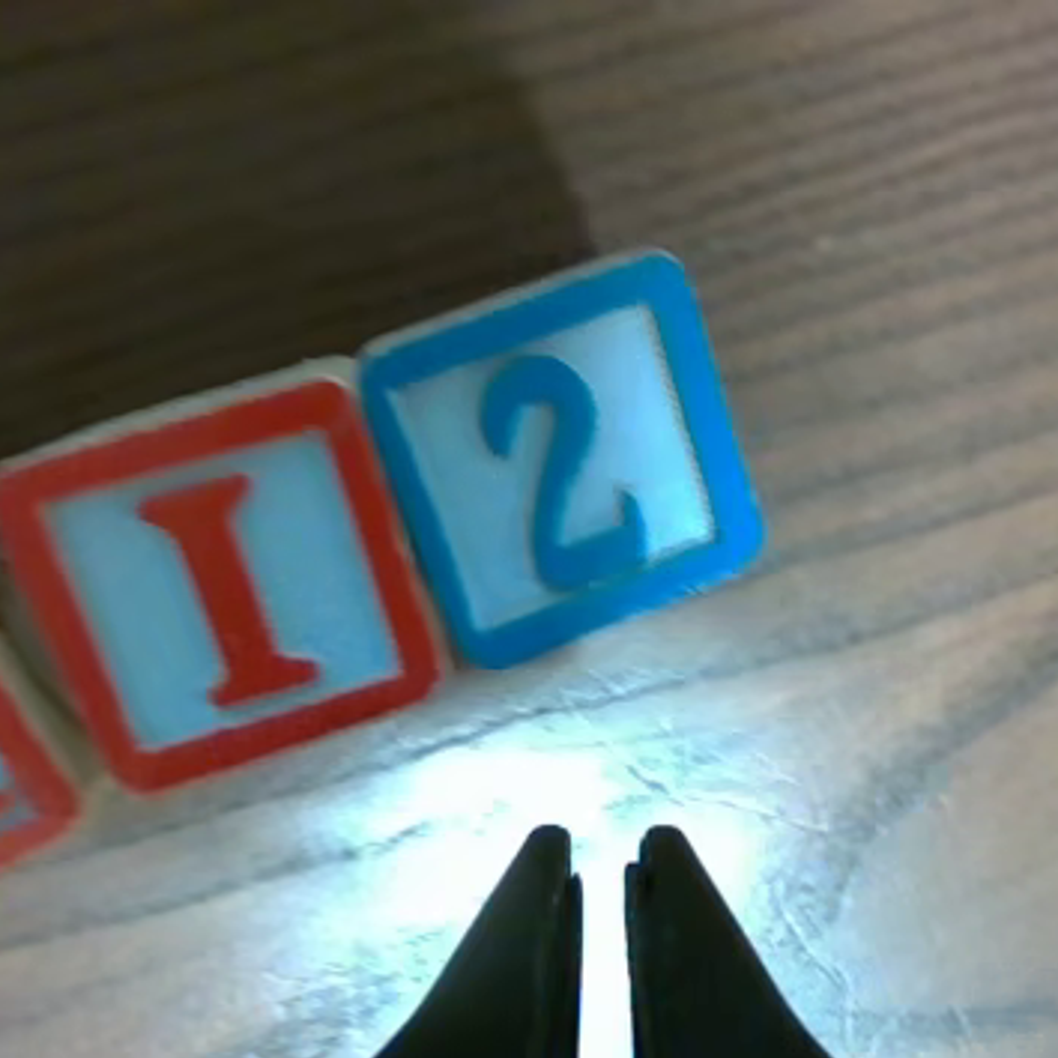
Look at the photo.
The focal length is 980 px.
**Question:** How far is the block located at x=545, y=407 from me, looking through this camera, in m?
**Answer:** 0.084 meters

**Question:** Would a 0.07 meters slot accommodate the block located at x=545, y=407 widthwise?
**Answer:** yes

